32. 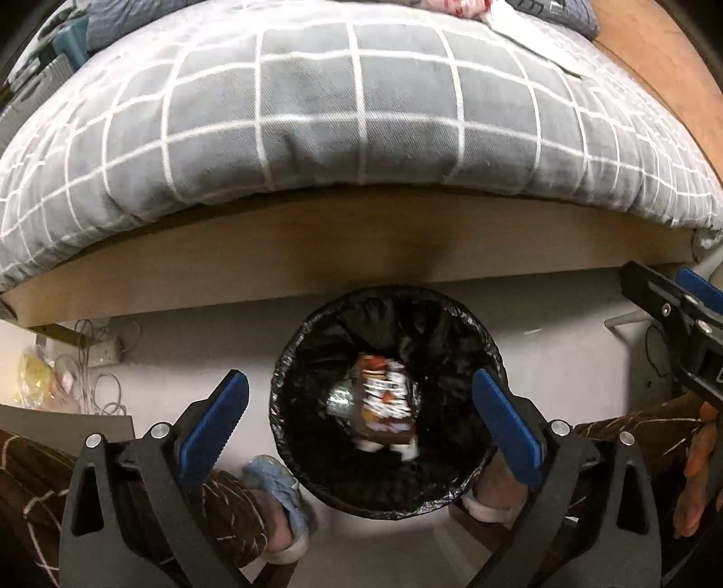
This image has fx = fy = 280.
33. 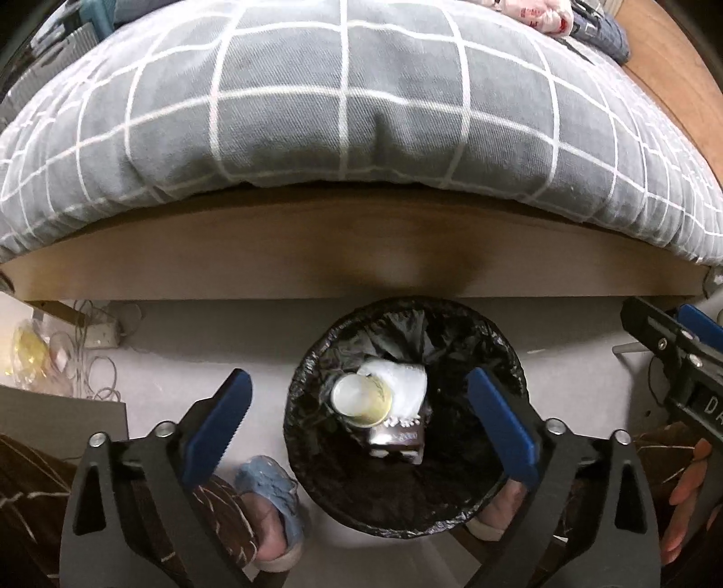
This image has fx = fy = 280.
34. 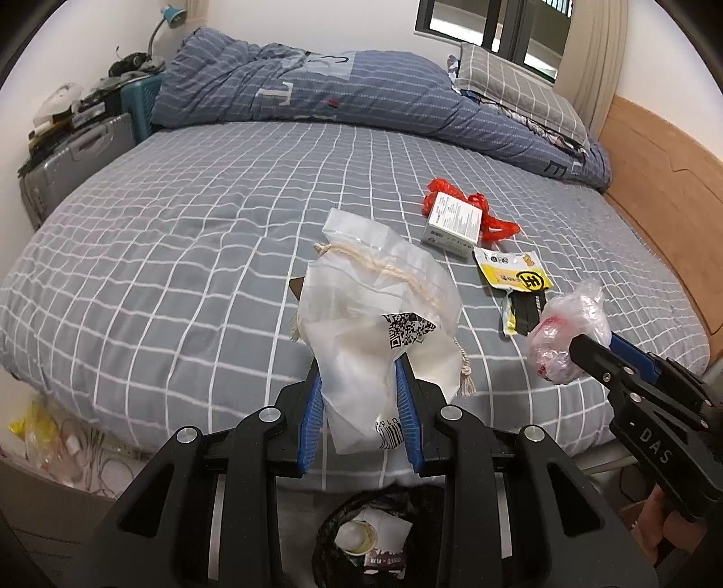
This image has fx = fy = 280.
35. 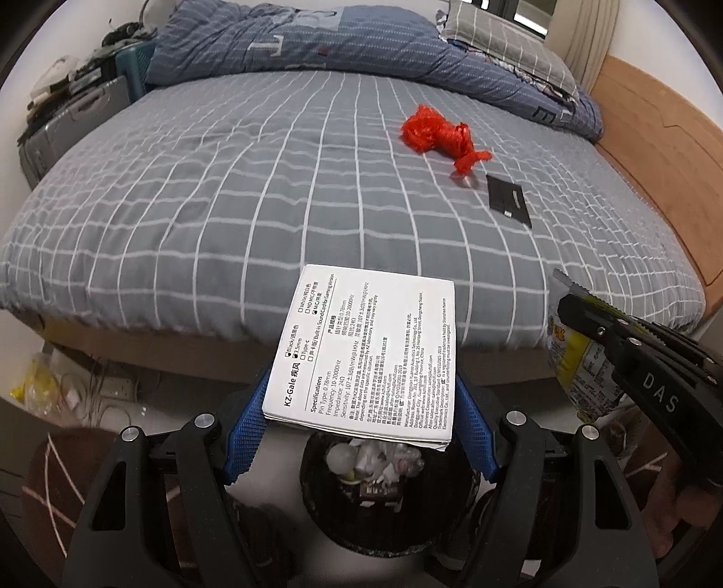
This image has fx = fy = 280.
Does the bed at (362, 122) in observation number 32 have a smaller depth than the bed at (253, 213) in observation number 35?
Yep.
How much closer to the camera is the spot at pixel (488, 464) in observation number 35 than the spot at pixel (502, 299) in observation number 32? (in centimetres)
53.4 centimeters.
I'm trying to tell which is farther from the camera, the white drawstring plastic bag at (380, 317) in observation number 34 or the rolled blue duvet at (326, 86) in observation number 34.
The rolled blue duvet.
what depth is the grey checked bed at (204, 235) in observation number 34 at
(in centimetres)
32.0 centimeters.
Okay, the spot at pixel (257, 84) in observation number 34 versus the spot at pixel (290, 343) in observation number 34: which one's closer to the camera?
The spot at pixel (290, 343) in observation number 34.
